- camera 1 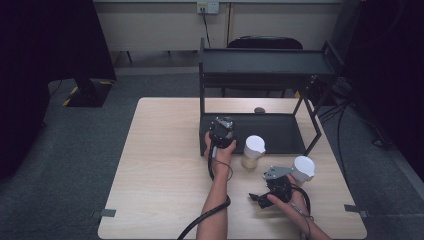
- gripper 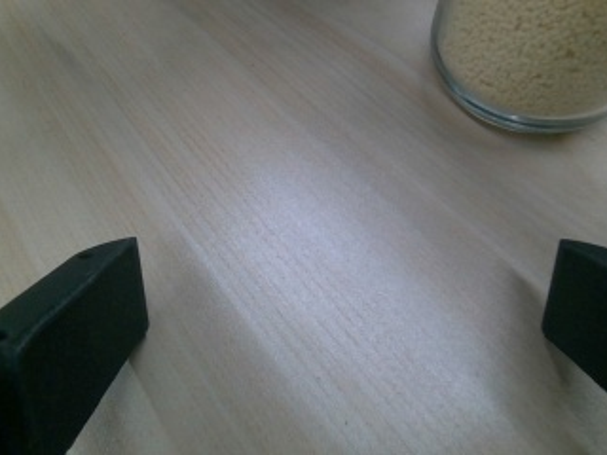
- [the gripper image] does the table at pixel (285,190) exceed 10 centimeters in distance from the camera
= yes
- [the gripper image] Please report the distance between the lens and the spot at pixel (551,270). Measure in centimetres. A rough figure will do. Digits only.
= 14
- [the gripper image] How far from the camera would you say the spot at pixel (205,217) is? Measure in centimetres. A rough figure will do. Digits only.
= 15
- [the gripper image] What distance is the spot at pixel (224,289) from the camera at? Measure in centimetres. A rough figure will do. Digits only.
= 14
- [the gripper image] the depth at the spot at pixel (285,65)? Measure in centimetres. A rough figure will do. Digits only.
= 18
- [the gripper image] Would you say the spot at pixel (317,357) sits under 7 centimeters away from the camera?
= no
